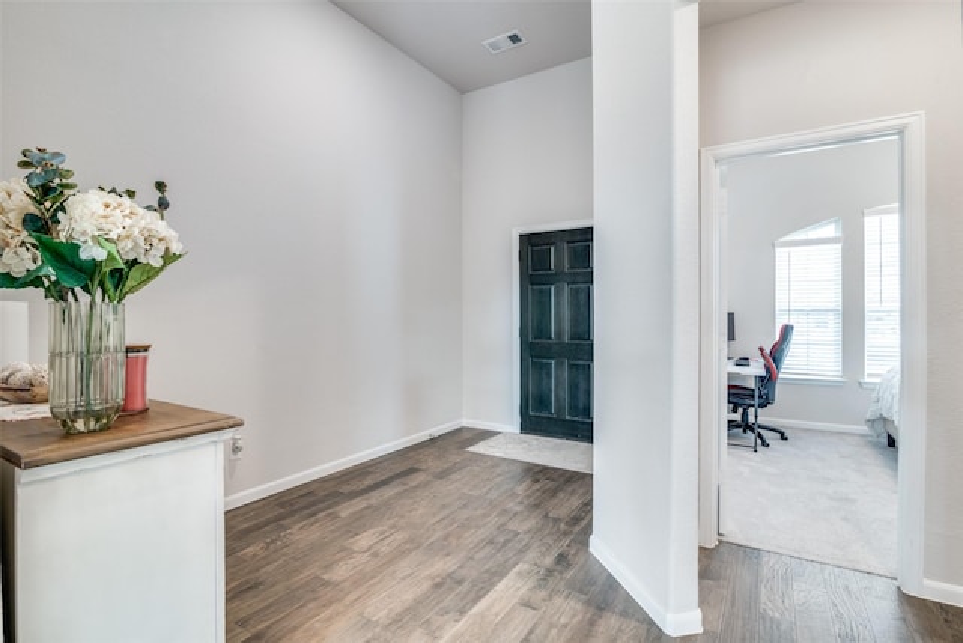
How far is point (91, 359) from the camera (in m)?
1.163
